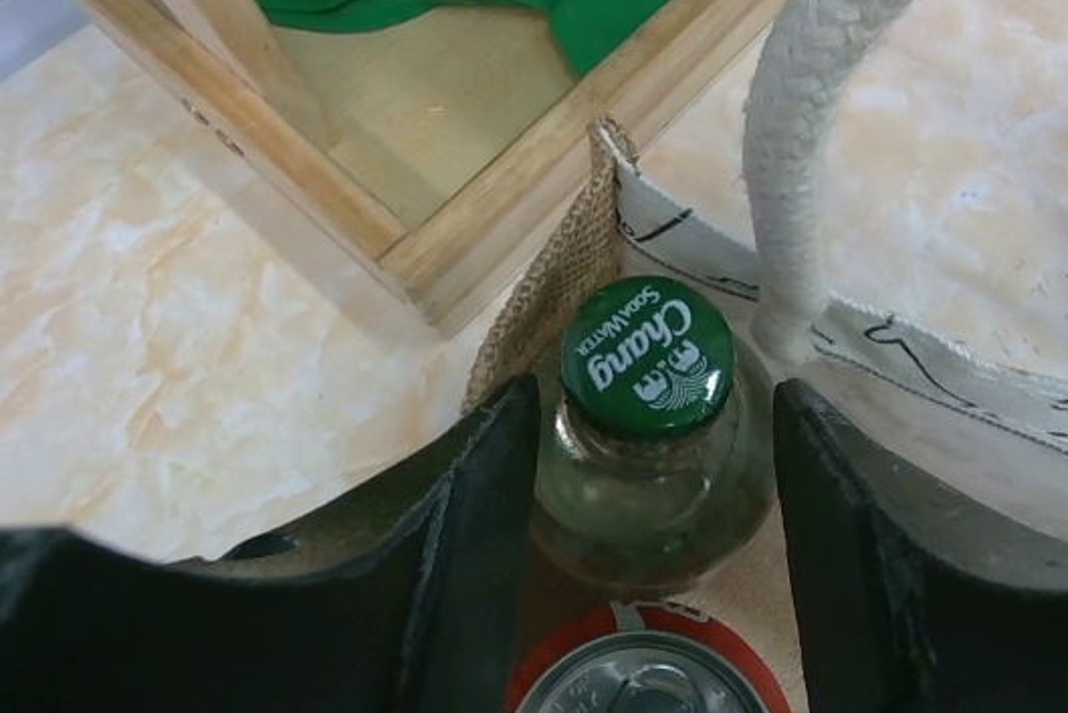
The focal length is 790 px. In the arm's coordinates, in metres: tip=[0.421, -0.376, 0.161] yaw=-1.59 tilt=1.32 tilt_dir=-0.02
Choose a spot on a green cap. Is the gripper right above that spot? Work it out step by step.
Green cap: at (647, 354)
Going straight down, the gripper lands at: (657, 399)
Gap right in the picture ≈ -0.001 m
Gap up in the picture ≈ -0.003 m
Picture right, in the arm's axes = (cos(yaw), sin(yaw)) = (cos(-1.59), sin(-1.59)) = (-0.019, -1.000)
Picture up, in the arm's axes = (-sin(yaw), cos(yaw)) = (1.000, -0.019)
Move = gap right × picture right + gap up × picture up = -0.001 × (-0.019, -1.000) + (-0.003) × (1.000, -0.019) = (-0.003, 0.001) m
Target = tip + move = (0.421, -0.376) + (-0.003, 0.001) = (0.418, -0.375) m
Length of the move = √((-0.003)² + 0.001²) = 0.003 m
Lined up (within 0.02 m)? 0.003 < 0.02, so yes
